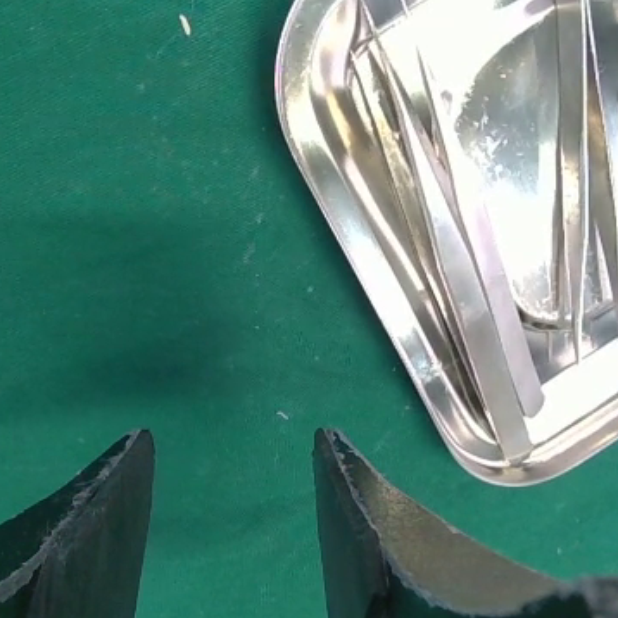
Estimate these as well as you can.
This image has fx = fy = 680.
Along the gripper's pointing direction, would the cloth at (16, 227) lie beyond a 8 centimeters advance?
No.
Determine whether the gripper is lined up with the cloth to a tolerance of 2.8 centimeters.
No.
